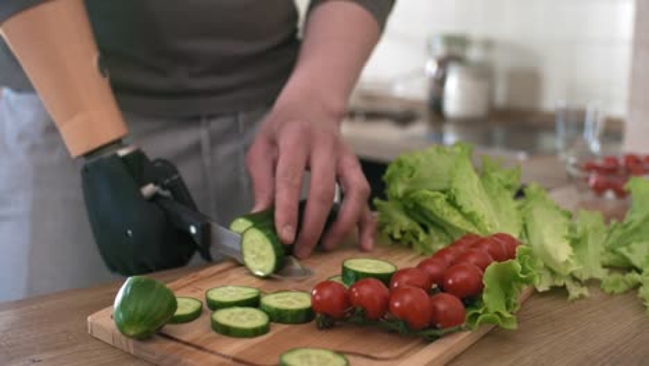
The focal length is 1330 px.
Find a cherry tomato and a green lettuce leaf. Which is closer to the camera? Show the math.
Cherry tomato: at (411, 305), depth ~ 96.6 cm
Green lettuce leaf: at (548, 233), depth ~ 116.9 cm
Compare the depths: 96.6 < 116.9
Answer: cherry tomato
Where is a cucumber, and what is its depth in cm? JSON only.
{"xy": [143, 307], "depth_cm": 96.6}
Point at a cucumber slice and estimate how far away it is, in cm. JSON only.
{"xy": [240, 322], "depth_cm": 98.8}
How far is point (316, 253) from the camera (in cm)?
119.9
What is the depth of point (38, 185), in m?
1.27
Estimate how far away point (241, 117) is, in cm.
134.9
